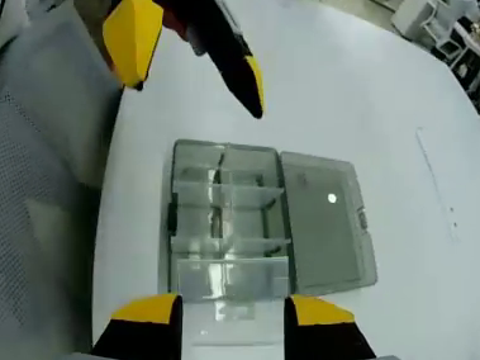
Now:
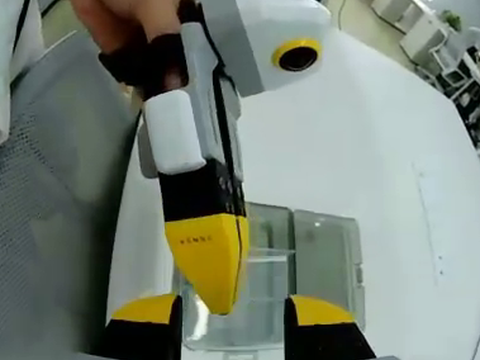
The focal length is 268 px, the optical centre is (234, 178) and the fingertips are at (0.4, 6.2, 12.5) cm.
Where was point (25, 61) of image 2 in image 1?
[13, 30]
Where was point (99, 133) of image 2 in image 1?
[83, 98]
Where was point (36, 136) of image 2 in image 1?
[19, 100]
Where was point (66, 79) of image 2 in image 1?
[51, 46]
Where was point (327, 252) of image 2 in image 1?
[323, 197]
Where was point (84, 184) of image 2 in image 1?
[68, 144]
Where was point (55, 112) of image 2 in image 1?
[39, 76]
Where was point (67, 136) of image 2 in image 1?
[51, 100]
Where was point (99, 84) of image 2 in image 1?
[82, 53]
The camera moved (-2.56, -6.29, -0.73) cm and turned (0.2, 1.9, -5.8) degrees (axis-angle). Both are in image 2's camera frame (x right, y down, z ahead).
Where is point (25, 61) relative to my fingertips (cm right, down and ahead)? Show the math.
Match in image 1: (13, 30)
Lens distortion: too large to triangulate
Depth ≈ 16.2 cm
Right of the camera ≈ -17.9 cm
Down from the camera ≈ -10.0 cm
From the fingertips = (right, down, depth) - fingertips = (-17.9, -10.0, 16.2) - (0.4, 6.2, 12.5) = (-18.3, -16.2, 3.7) cm
Would closing now pinch that exact spot? no
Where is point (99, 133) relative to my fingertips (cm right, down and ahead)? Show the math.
Match in image 1: (83, 98)
Lens distortion: too large to triangulate
Depth ≈ 28.1 cm
Right of the camera ≈ -15.7 cm
Down from the camera ≈ -5.2 cm
From the fingertips = (right, down, depth) - fingertips = (-15.7, -5.2, 28.1) - (0.4, 6.2, 12.5) = (-16.1, -11.4, 15.6) cm
Would closing now pinch that exact spot? no
